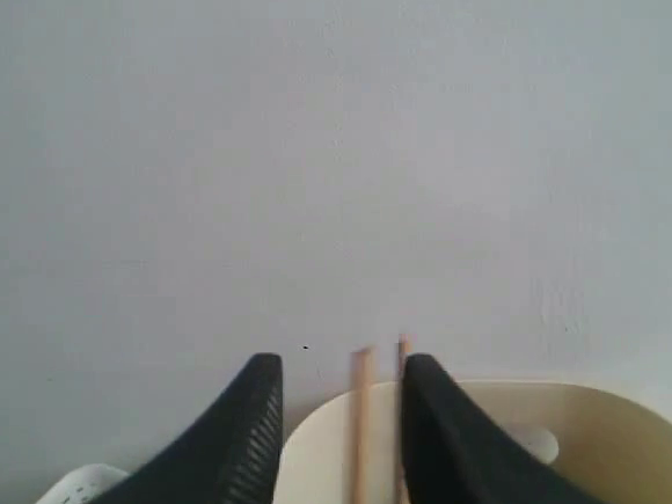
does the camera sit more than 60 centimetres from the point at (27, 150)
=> No
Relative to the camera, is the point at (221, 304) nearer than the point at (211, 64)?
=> No
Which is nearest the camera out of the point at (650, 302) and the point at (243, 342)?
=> The point at (650, 302)
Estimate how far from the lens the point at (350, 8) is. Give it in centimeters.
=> Approx. 21.7 centimetres
